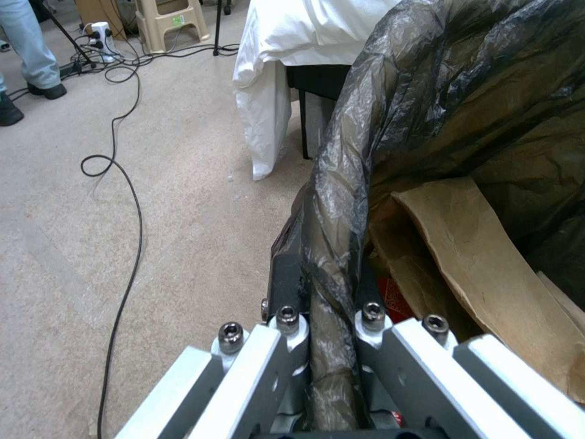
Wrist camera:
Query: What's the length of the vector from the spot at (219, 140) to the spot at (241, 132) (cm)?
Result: 8.3 cm.
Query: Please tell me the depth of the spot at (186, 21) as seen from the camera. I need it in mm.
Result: 1754 mm.
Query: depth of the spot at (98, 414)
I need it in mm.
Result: 532 mm.
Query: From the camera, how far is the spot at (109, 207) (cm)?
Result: 89.7 cm.
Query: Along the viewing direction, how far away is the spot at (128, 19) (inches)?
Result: 76.1 in.
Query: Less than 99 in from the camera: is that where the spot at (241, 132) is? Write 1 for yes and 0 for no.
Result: 1
